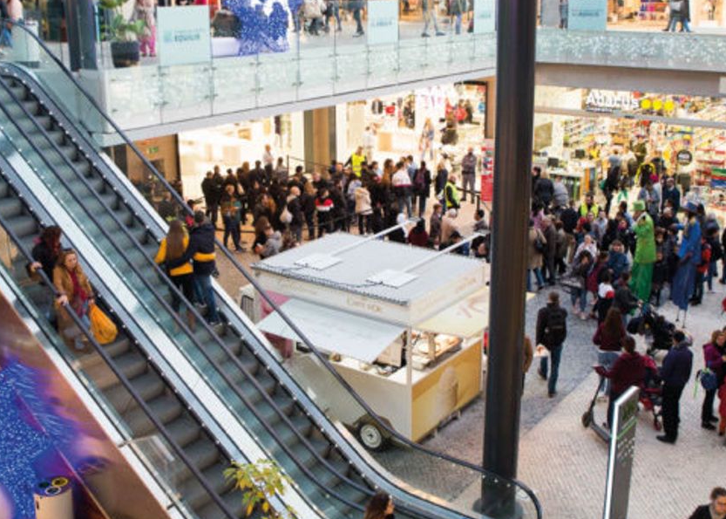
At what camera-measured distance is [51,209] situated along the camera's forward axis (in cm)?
1096

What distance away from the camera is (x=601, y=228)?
644 inches

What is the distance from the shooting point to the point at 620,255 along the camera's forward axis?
14101 millimetres

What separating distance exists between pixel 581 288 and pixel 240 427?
7557 millimetres

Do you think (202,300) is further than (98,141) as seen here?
No

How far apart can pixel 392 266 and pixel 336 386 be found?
216 centimetres

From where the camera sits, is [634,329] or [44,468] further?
[634,329]

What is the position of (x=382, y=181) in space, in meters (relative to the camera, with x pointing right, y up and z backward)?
(0.42, 1.69, -19.81)

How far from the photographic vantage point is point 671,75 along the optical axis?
21.3 metres

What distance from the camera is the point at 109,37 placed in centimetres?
1474

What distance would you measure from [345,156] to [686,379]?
17214 millimetres

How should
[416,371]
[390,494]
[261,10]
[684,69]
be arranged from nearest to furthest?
[390,494]
[416,371]
[261,10]
[684,69]

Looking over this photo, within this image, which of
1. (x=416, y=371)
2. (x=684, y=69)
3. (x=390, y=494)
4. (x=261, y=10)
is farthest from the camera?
(x=684, y=69)

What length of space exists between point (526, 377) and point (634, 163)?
1076cm

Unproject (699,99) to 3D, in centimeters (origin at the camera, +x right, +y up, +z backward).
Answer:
(800, 379, -2117)

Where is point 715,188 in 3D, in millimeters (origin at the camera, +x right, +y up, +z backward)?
(8388, 1673, -21204)

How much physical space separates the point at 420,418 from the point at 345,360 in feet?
4.07

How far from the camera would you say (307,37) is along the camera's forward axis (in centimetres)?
1797

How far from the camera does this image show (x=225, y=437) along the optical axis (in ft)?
30.9

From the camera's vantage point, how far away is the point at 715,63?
2029 centimetres

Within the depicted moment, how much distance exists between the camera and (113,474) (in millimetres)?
8894

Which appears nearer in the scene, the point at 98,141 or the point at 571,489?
the point at 571,489

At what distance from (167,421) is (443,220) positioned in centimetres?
798
